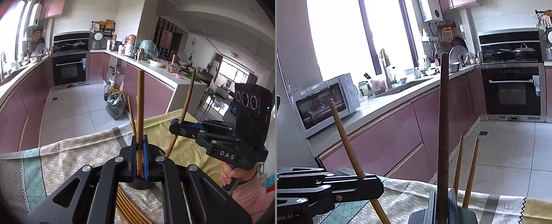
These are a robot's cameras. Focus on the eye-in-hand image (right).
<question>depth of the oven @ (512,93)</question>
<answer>About 6.8 ft.</answer>
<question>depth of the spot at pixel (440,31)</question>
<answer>About 8.6 ft.</answer>
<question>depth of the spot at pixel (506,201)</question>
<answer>About 0.9 ft.</answer>
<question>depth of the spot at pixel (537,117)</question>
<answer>About 6.4 ft.</answer>
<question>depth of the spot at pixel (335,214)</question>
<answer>About 1.3 ft.</answer>
